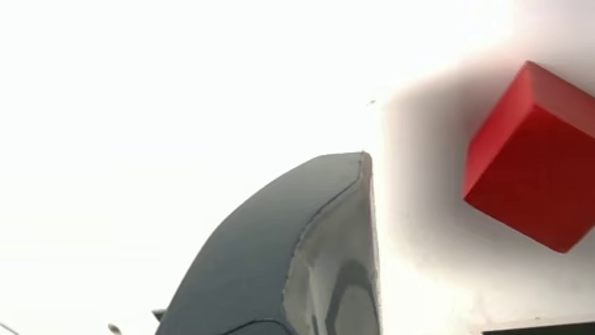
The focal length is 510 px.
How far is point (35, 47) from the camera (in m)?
0.22
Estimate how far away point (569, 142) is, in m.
0.15
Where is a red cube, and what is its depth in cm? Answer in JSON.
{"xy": [555, 158], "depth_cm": 15.1}
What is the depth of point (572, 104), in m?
0.16
